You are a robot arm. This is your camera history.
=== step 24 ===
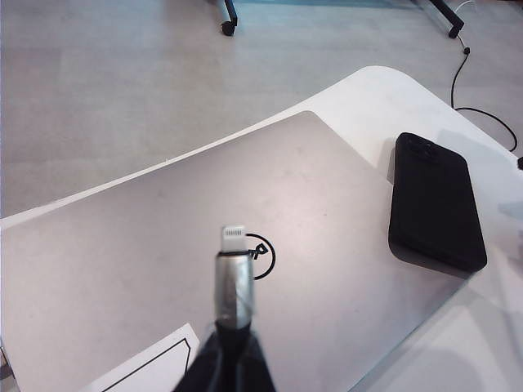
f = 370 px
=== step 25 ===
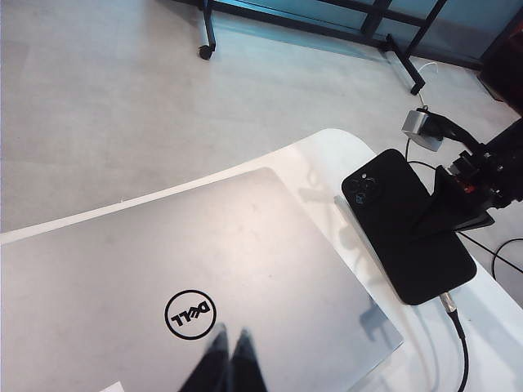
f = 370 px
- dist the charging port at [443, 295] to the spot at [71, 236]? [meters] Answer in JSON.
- {"result_m": 0.37}
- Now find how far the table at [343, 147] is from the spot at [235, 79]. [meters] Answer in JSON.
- {"result_m": 1.37}
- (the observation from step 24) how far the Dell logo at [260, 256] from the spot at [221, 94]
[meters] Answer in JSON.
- {"result_m": 1.31}
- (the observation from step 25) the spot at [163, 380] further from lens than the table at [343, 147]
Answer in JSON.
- {"result": false}
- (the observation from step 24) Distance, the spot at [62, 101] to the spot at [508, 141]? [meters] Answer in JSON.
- {"result_m": 1.80}
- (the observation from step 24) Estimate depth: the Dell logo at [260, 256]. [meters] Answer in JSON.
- {"result_m": 0.29}
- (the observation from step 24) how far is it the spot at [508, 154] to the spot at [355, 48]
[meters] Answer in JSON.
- {"result_m": 1.61}
